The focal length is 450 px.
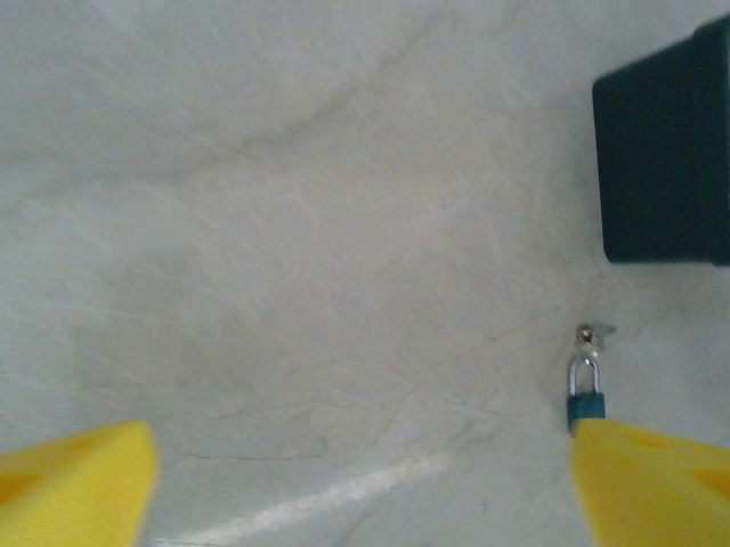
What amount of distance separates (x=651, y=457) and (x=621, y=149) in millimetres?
252

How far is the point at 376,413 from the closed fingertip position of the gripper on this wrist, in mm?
135

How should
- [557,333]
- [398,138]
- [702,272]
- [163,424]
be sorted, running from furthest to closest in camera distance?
[702,272] → [557,333] → [398,138] → [163,424]

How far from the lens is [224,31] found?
194 millimetres

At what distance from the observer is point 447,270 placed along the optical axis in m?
0.24

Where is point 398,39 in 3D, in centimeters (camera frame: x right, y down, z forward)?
(2.1, -12.2, 23.0)

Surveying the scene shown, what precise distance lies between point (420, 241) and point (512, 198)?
0.07 meters

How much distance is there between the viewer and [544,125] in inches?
10.65

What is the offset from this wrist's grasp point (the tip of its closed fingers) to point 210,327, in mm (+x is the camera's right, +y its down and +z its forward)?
(-64, -13, 98)

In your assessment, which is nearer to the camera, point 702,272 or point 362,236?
point 362,236

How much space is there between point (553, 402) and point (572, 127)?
0.565 feet

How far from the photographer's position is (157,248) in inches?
7.21

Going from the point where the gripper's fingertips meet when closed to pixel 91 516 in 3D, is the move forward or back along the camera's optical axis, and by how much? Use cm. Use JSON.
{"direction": "back", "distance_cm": 1.9}

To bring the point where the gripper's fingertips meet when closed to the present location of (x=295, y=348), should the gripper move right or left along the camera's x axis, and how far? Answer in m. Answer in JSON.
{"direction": "left", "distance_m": 0.030}

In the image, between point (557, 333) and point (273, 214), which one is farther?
point (557, 333)

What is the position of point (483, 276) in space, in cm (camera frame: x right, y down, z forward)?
(7.0, 0.1, 25.0)

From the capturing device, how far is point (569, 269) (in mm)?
278

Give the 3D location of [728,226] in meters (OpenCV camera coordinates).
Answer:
(0.182, -0.024, 0.219)

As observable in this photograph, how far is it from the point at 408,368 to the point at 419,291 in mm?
40

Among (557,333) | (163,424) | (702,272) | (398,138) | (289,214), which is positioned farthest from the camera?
(702,272)

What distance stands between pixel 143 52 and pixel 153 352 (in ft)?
0.40

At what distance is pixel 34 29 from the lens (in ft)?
0.55

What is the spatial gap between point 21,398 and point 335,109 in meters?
0.18

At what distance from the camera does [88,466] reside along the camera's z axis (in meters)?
0.07

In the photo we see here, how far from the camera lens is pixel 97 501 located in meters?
0.08

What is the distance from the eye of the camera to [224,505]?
19.2 cm

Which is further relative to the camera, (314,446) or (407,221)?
(407,221)
